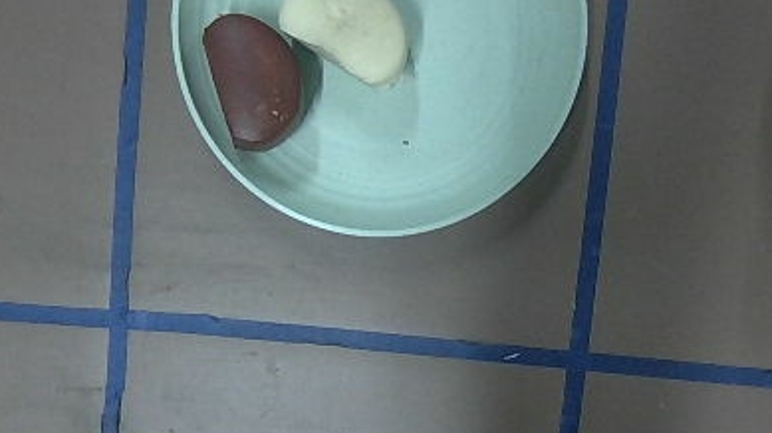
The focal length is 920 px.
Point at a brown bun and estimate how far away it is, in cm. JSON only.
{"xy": [257, 82], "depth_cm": 42.9}
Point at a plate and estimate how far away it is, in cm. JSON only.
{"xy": [483, 48], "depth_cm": 46.5}
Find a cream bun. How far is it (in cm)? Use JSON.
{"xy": [346, 24], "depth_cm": 42.7}
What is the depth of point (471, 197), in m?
0.46
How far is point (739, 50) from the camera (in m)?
0.46
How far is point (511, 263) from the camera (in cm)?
47.7
